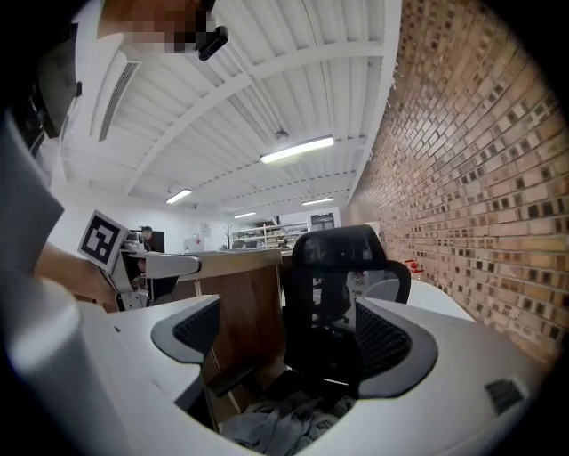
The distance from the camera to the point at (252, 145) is 2.21m.
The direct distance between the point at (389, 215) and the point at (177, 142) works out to 3.57m.
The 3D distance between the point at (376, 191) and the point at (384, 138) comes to 0.93m.
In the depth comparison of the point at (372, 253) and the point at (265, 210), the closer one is the point at (372, 253).
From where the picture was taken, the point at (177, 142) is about 1.66m away.
